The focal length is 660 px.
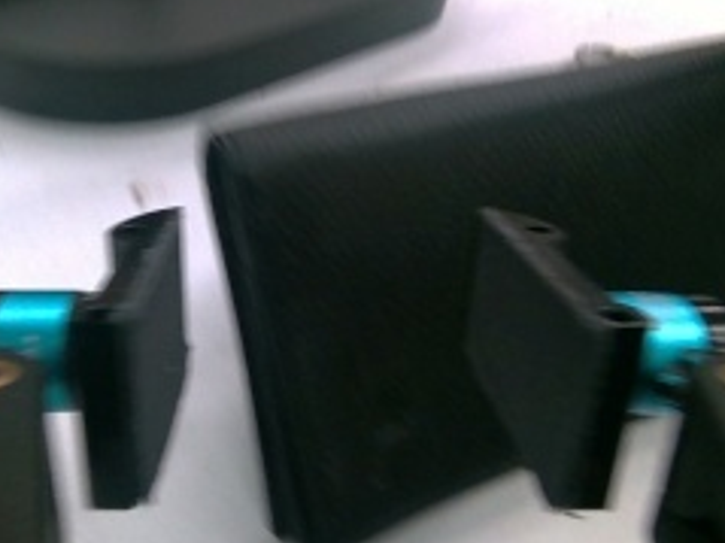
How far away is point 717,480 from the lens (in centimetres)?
6.9

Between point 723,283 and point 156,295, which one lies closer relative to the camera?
point 156,295

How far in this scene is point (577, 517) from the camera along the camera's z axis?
0.177m

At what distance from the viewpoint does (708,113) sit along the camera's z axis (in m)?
0.188

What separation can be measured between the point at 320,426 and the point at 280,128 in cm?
6.4

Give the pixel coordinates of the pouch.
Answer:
(538, 210)

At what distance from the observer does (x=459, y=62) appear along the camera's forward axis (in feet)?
1.140

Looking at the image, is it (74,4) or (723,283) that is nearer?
(723,283)

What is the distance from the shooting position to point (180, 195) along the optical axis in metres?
0.230

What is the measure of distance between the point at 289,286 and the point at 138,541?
0.227ft

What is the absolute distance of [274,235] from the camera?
5.27 inches

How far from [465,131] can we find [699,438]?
94mm

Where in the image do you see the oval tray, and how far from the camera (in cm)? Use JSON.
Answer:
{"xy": [189, 7], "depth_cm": 33.3}

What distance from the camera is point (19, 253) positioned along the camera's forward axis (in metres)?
0.195

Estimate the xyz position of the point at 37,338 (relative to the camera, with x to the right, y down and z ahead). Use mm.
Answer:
(-39, 8, 76)

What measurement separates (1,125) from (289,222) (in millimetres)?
167

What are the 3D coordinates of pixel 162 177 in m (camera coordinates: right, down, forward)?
(-0.074, -0.035, 0.235)

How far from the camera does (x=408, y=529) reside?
16.4 centimetres

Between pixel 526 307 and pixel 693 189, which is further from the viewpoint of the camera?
pixel 693 189
